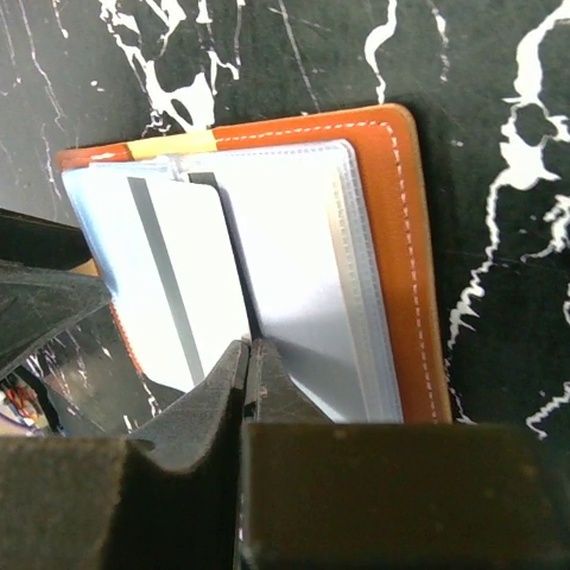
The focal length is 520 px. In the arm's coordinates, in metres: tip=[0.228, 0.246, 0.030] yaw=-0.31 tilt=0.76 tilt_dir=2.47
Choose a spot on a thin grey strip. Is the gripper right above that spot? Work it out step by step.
Thin grey strip: pixel (137, 183)
Where the gripper would land: (288, 321)
Error right in the picture ≈ -0.053 m
Error up in the picture ≈ 0.034 m
Picture right, in the arm's axes = (cos(yaw), sin(yaw)) = (cos(-0.31), sin(-0.31)) = (0.952, -0.305)
Picture up, in the arm's axes = (-sin(yaw), cos(yaw)) = (0.305, 0.952)
Move = error right × picture right + error up × picture up = -0.053 × (0.952, -0.305) + 0.034 × (0.305, 0.952) = (-0.040, 0.049) m
Goal = tip + move = (0.228, 0.246) + (-0.040, 0.049) = (0.188, 0.295) m
Length of the move = √((-0.040)² + 0.049²) = 0.063 m
Lined up (within 0.02 m)? 0.063 ≥ 0.02, so no
